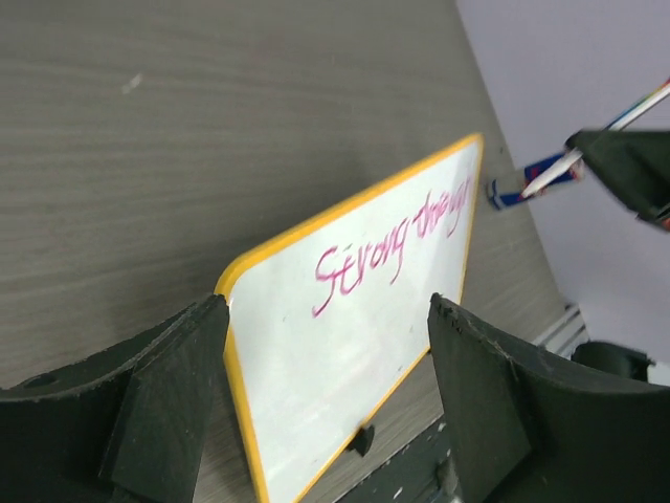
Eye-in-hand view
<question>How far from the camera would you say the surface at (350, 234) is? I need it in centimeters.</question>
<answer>The camera is 24.6 centimeters from the surface at (350, 234).</answer>
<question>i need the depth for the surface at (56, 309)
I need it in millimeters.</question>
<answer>I'd say 249 millimeters.</answer>
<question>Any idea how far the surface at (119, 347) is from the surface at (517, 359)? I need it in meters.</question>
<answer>Around 0.089 meters.</answer>
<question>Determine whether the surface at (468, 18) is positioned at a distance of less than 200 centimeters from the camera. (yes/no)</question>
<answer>Yes</answer>
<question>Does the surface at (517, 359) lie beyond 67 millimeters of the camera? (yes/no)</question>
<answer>Yes</answer>
